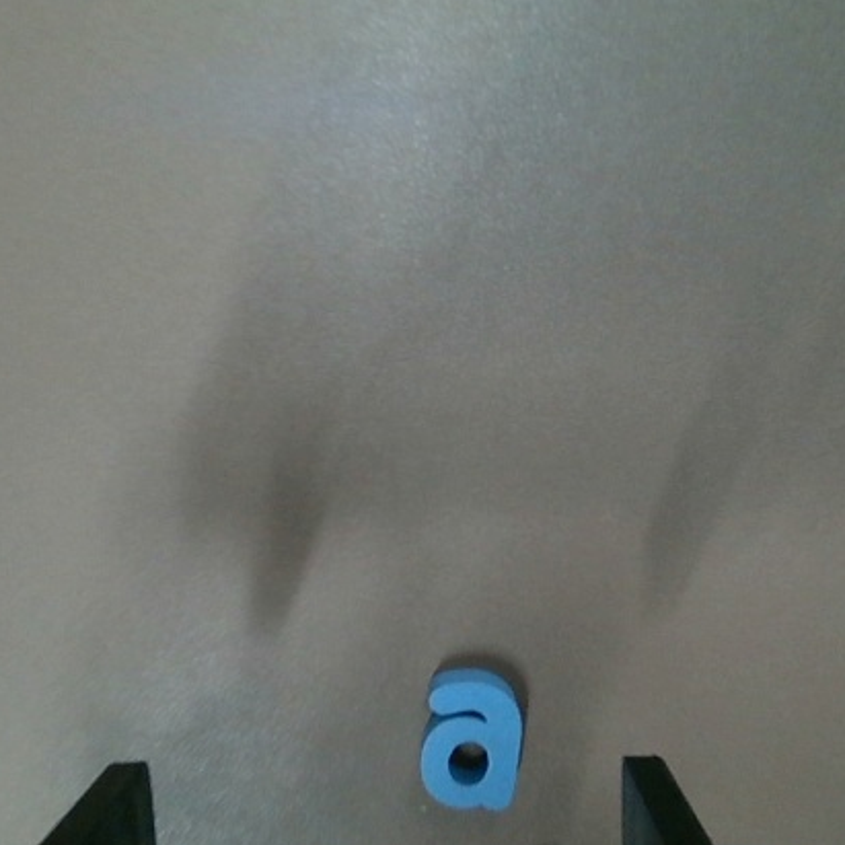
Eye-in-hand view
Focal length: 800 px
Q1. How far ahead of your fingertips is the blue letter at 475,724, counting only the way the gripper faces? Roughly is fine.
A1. 3 cm

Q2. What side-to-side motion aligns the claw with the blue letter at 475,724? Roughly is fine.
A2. 2 cm to the right

